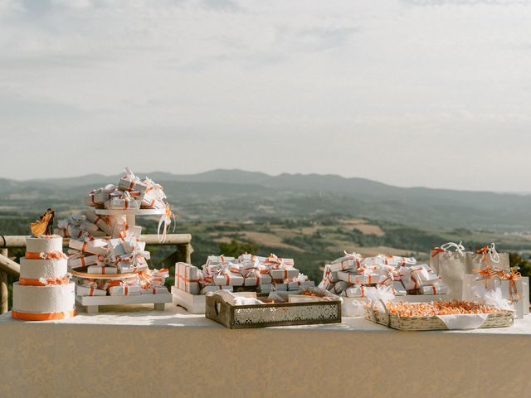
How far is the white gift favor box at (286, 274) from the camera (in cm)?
391.8
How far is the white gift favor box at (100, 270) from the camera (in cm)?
370.5
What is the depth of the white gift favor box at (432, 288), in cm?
390.2
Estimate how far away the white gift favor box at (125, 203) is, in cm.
393.9
